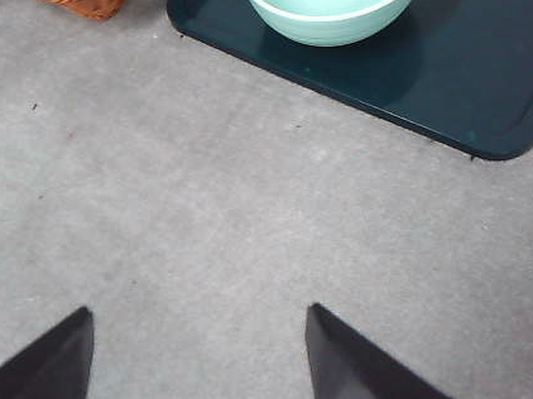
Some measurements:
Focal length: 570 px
Which way is the dark tray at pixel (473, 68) from the fingertips, left or right, and how far? [centimeters] 16.8 to the right
gripper pushed 40 cm where it points... still short of the dark tray? Yes or no? no
